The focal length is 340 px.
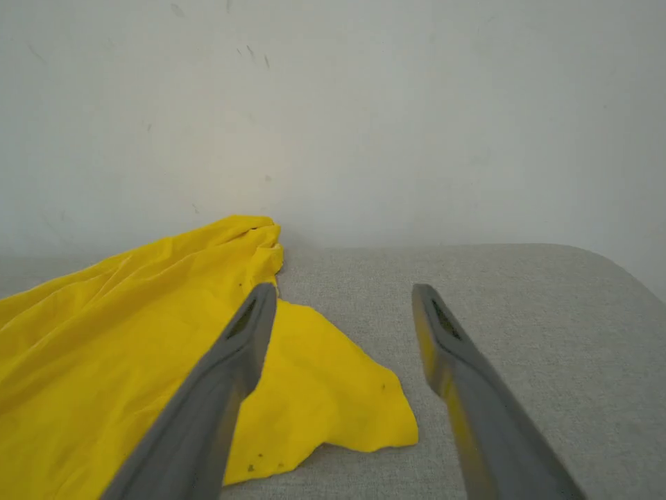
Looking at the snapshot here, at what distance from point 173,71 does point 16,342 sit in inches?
13.38

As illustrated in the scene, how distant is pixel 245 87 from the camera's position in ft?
1.43

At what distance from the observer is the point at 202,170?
0.51m

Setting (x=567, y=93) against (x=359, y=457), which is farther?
(x=567, y=93)

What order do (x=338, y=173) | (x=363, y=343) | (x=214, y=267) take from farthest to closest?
(x=338, y=173) → (x=214, y=267) → (x=363, y=343)

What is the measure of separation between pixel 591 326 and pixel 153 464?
13.48 inches

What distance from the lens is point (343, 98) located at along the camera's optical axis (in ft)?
1.44

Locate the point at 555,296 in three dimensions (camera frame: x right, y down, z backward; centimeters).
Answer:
(21.4, 4.5, -32.0)

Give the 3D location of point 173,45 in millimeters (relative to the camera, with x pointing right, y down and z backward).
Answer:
(-193, -247, -412)

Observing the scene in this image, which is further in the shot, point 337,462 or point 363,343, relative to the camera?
point 363,343

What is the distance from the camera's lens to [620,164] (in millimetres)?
466

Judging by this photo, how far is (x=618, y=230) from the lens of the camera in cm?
52.8

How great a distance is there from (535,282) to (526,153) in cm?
21.9

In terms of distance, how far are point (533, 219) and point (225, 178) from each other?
18.83 inches

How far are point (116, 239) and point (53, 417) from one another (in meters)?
0.43

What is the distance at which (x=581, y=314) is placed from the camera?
297 millimetres

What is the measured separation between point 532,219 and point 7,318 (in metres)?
0.65

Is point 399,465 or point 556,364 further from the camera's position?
point 556,364

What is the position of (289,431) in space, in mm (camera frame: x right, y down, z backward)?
(-27, 113, -213)

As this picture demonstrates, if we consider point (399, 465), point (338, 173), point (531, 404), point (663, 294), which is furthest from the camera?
point (663, 294)

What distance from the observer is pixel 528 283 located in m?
0.34

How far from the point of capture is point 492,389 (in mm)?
71

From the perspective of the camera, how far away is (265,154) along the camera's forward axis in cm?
48.7
